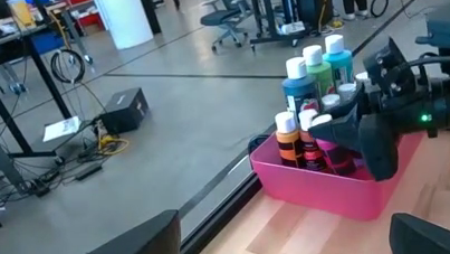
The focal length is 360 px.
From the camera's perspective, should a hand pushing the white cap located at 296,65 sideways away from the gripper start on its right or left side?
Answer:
Left.
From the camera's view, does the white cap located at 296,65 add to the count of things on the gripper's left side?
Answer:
No.
